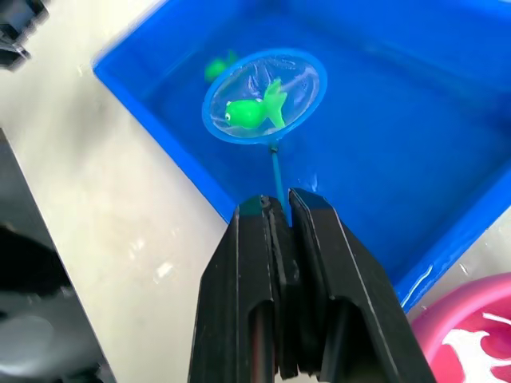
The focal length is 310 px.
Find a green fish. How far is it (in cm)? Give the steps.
Pixel: (253, 109)
Opposite edges: (231, 125), (284, 101)
Apparent span = √((284 − 231)² + (125 − 101)²) = 58 px
Actual span ≈ 3.7 cm
Depth = focal length × actual span / apparent span = 310 × 3.7 / 58 = 19.8 cm
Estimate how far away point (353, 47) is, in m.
0.268
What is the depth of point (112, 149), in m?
0.350
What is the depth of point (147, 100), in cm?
31.4
